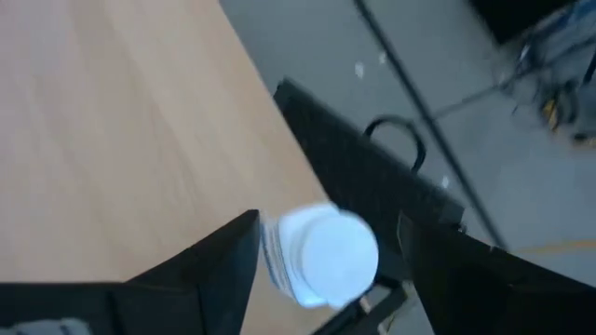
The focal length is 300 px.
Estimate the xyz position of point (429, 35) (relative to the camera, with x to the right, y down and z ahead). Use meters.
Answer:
(0.737, -0.755, 1.701)

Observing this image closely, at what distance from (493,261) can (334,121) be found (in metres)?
0.680

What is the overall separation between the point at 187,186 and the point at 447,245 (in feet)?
0.547

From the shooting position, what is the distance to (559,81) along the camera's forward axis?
201.6cm

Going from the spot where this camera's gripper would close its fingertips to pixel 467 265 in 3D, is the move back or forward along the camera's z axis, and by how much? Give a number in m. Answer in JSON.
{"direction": "back", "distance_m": 0.041}

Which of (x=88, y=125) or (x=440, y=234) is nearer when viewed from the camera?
(x=440, y=234)

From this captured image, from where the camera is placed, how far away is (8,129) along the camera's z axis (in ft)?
0.566

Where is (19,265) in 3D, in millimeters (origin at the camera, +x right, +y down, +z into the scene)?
(-154, 53, 164)

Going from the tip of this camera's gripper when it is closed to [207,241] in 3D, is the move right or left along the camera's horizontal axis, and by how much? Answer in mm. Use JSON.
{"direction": "left", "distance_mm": 35}

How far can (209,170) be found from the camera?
20.6 cm

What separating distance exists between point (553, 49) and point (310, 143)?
231.5 cm

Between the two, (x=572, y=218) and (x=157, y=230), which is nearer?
(x=157, y=230)

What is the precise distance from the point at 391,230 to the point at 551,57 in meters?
2.181

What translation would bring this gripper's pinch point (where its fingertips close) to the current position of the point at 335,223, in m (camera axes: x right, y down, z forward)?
(0.006, 0.007, 0.029)

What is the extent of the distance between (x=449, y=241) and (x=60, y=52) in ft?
0.783

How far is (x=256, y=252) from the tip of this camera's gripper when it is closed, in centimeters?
2.8

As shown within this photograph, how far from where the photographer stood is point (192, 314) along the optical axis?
0.055 m

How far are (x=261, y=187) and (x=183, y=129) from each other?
6.6cm

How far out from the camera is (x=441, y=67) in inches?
66.37

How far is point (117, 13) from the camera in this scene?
0.672ft

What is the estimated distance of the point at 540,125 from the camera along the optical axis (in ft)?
6.190

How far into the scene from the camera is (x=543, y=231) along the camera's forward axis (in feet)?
5.617

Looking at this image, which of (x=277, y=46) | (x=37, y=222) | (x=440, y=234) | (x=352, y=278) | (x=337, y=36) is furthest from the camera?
(x=337, y=36)

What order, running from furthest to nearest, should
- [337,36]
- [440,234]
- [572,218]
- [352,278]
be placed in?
[572,218]
[337,36]
[352,278]
[440,234]

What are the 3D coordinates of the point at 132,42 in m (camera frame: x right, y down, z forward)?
(-0.115, -0.087, 0.205)

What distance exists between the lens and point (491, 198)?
5.331 ft

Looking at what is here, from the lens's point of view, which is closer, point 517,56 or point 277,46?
point 277,46
